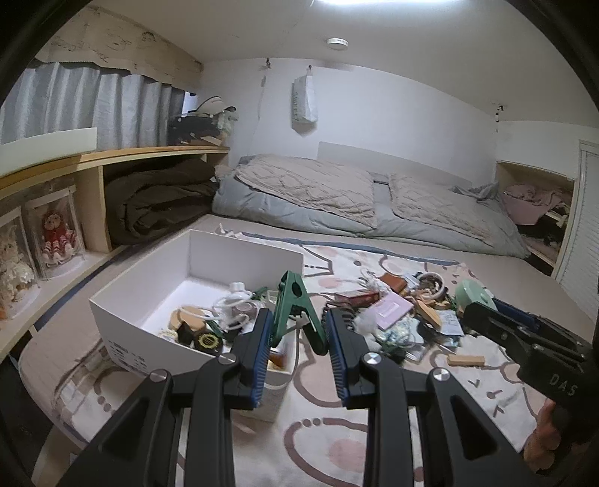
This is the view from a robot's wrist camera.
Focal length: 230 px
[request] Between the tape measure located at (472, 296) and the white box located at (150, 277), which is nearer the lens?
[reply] The tape measure is nearer the lens.
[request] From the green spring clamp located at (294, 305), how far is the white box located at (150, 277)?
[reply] Approximately 341 mm.
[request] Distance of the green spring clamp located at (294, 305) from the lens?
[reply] I'd estimate 117 mm.
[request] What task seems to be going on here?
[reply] Small household items seem to be getting moved between a pile on the bed and an open container.
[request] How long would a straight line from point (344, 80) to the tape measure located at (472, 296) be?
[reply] Estimated: 1467 mm.
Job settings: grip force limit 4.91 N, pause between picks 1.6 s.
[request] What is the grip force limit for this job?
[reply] The grip force limit is 4.91 N.
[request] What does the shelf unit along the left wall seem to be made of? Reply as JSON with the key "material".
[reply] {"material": "wood"}
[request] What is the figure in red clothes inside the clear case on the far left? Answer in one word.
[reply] Doll
